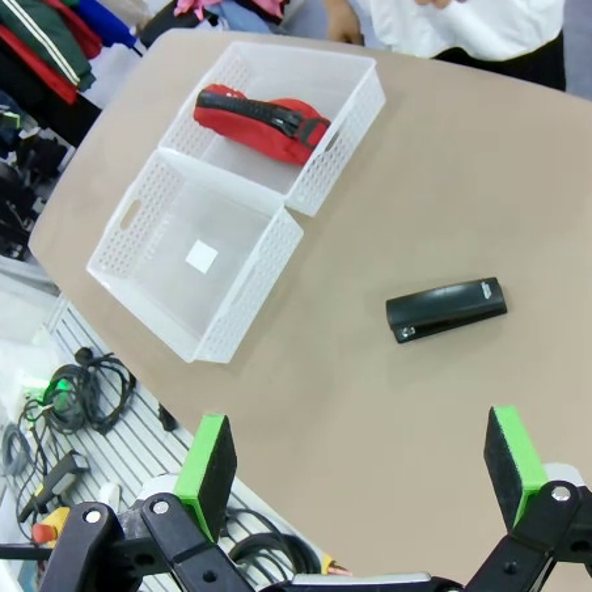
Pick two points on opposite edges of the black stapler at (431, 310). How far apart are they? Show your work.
Actual size ≈ 11.2 cm
Endpoints: (390, 322), (501, 292)
Size in the image = √((501 − 390)² + (322 − 292)²) = 115 px
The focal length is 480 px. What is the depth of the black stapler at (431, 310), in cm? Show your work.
Distance from the camera = focal length × actual size / size in the image = 480 × 11.2 / 115 = 46.7 cm
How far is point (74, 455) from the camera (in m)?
0.79
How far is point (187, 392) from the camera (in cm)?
58.9
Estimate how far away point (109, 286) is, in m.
0.61
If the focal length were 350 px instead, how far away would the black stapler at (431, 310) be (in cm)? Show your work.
Distance from the camera = focal length × actual size / size in the image = 350 × 11.2 / 115 = 34.1 cm
